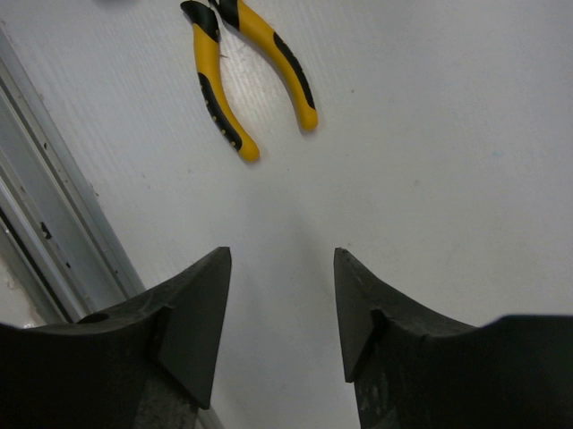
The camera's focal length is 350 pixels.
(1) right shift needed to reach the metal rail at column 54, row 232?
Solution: No
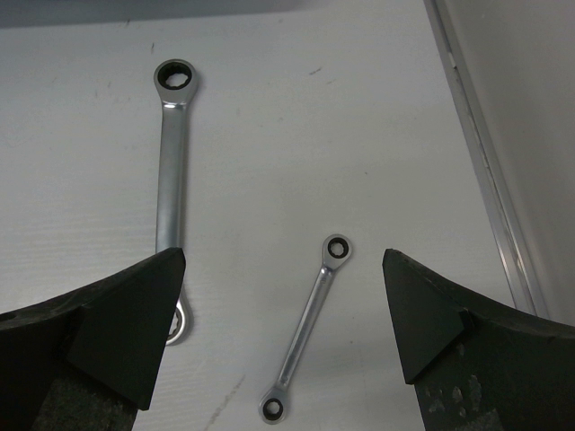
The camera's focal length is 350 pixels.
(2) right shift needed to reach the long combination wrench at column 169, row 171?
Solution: No
